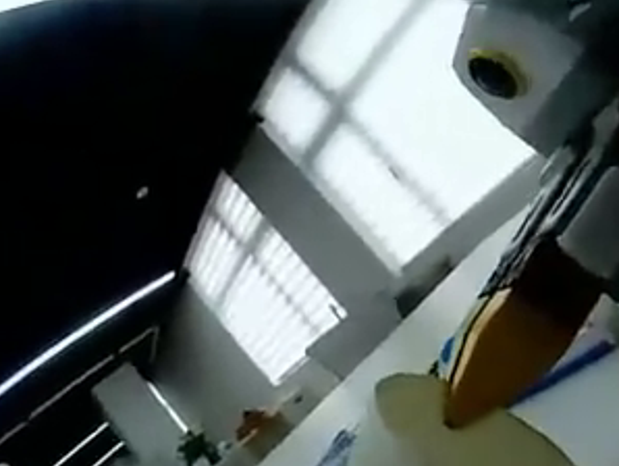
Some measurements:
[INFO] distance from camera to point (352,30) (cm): 257
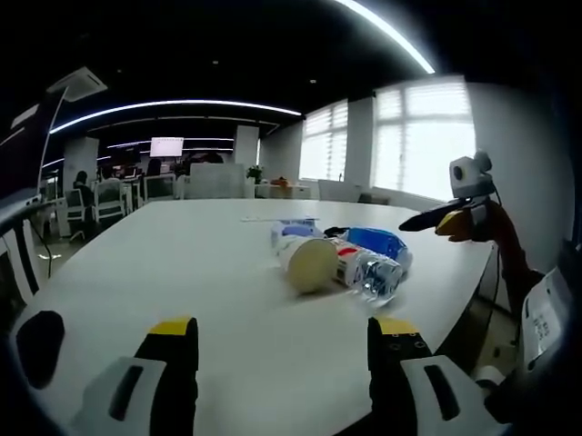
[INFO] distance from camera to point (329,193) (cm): 194
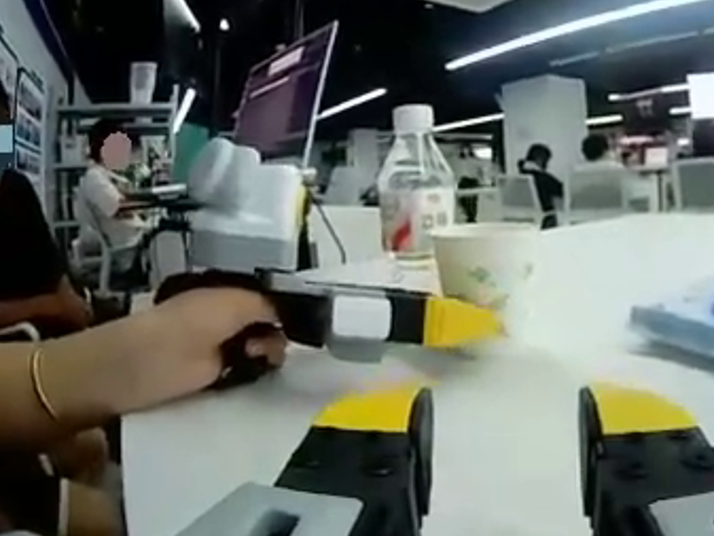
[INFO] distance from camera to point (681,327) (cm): 21
